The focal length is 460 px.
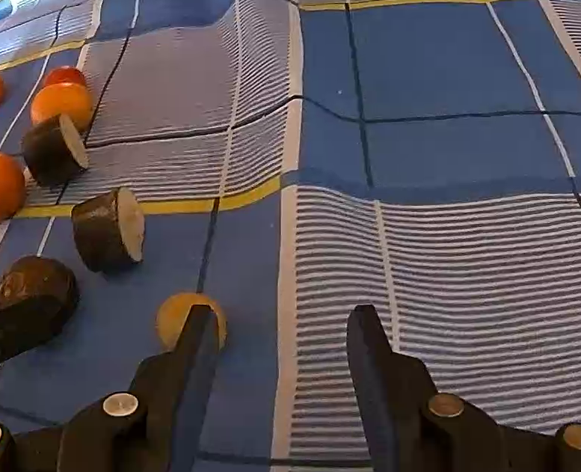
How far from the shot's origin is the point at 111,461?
0.208 ft

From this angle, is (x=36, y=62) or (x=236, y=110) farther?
(x=36, y=62)

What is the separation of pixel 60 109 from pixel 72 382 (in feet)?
0.510

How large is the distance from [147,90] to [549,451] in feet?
0.883

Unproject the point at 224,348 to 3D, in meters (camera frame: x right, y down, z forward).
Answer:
(-0.024, 0.042, 0.166)

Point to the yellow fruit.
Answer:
(176, 313)

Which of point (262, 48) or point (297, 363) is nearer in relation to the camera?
point (297, 363)

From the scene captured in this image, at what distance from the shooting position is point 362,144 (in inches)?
8.24

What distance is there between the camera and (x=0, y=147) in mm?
264

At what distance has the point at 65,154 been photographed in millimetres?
215

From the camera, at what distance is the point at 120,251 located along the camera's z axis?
0.594 ft

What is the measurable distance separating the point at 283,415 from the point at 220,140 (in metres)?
0.140

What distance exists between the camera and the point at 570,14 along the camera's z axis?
9.24 inches

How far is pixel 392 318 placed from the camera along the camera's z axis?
155 millimetres

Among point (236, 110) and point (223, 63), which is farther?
point (223, 63)

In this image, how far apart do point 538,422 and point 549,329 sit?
35mm

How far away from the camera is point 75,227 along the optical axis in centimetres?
17.7

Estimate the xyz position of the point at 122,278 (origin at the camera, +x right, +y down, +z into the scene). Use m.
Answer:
(-0.074, 0.020, 0.193)
